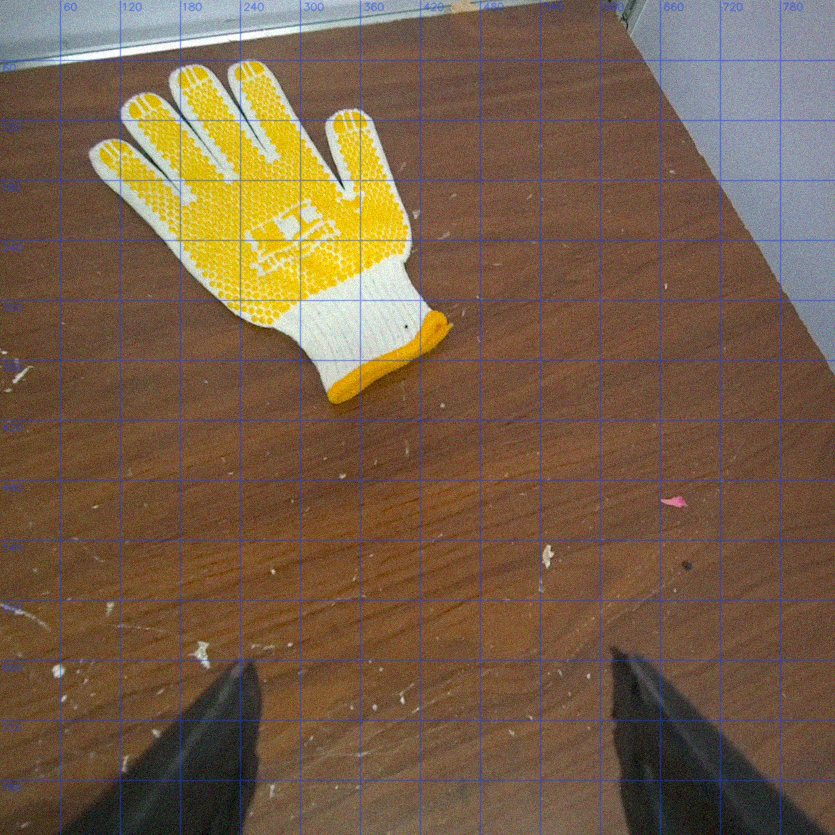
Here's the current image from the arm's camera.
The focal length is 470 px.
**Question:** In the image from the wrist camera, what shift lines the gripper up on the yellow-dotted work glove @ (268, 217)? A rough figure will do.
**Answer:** Aligning the claw with the yellow-dotted work glove @ (268, 217) in the gripper's frame takes 4 inches left and 3 inches up.

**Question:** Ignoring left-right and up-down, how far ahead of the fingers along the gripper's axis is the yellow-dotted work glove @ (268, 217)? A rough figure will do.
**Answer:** For the fingertips to be even with the yellow-dotted work glove @ (268, 217), the arm must advance 9 inches.

